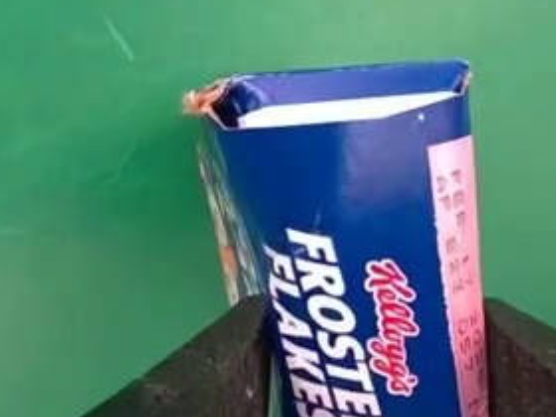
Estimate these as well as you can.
What distance is the point at (489,26) from the camera at? Answer in a sentence.

That's 21.3 cm.

Could you estimate how far the point at (173,54) is from the camera? Tell me briefly.

Roughly 19.7 cm from the viewpoint.

When you look at this picture and think about how far things are from the camera, which would you say is nearer, the point at (368,139) or the point at (277,52)? Answer in a sentence.

The point at (368,139) is closer to the camera.

From the point at (368,139), how far is the point at (412,20)? Answer in a sentence.

My estimate is 14.2 cm.

